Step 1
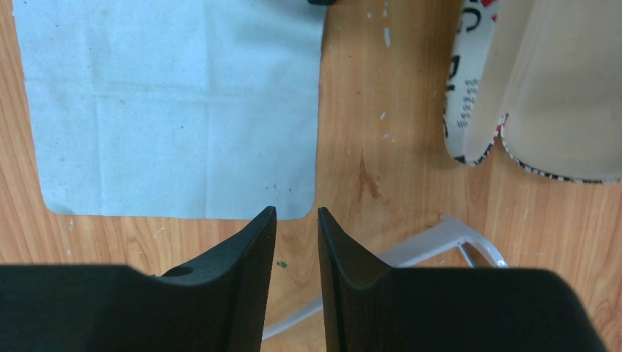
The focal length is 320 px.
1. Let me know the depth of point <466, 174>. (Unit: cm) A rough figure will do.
17 centimetres
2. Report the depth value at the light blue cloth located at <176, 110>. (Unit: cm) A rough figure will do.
16 centimetres
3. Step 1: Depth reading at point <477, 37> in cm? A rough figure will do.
11 centimetres
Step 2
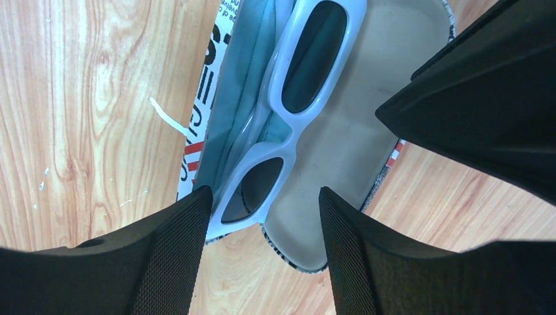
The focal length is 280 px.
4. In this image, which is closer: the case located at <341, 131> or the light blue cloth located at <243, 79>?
the light blue cloth
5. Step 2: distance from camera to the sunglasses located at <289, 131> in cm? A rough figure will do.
14 centimetres
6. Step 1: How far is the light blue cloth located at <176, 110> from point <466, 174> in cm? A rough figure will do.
16 centimetres
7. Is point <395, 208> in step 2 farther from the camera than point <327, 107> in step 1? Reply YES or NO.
YES
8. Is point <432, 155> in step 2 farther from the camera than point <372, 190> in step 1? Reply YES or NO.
YES
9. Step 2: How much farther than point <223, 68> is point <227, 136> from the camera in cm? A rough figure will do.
2 centimetres
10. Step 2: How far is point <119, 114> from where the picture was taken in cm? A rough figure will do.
15 centimetres
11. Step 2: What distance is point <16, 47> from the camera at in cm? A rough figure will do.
13 centimetres
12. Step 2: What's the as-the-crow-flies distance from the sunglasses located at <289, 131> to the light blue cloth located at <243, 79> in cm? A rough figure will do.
4 centimetres
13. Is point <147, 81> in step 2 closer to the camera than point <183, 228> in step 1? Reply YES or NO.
YES
